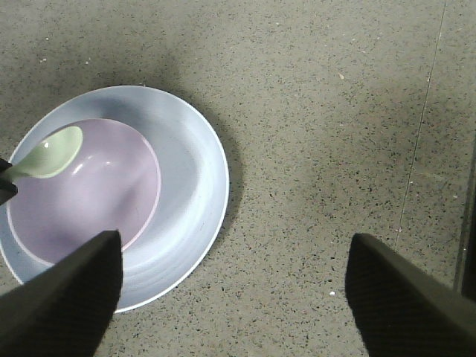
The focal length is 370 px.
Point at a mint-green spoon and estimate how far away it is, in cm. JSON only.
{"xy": [55, 152], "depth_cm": 29.8}
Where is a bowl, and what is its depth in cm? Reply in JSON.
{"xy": [106, 191], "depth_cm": 37.1}
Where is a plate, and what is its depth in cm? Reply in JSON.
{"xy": [179, 236], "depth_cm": 35.1}
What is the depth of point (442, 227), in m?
0.35
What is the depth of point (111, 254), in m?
0.11
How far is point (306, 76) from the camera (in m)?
0.42
